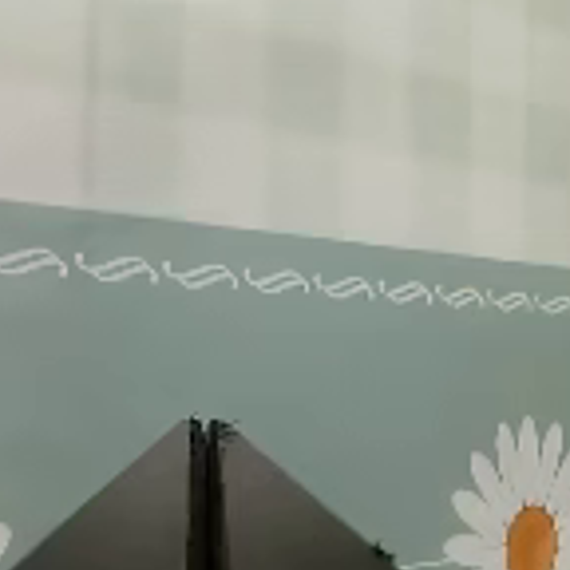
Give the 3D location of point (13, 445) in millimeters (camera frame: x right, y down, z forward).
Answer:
(-83, 49, 287)

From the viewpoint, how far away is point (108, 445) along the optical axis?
0.307 m

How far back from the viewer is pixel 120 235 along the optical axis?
315 millimetres

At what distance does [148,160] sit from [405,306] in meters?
0.133

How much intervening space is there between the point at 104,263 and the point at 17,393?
0.052m

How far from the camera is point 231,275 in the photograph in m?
0.343

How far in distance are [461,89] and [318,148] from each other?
3.56 inches

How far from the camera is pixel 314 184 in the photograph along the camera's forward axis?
370mm

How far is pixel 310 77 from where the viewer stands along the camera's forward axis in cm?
37.2

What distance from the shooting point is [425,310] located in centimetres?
40.7

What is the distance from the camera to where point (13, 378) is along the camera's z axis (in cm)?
28.8

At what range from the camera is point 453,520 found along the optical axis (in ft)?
1.347

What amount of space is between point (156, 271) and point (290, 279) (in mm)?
60

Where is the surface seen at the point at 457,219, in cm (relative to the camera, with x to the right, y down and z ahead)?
(7.5, -2.8, 42.2)

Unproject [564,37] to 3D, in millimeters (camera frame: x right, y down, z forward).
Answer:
(135, -120, 476)

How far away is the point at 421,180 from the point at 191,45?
0.123 metres

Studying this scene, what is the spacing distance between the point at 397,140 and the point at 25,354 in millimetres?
187

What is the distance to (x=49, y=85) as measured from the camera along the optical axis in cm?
30.1
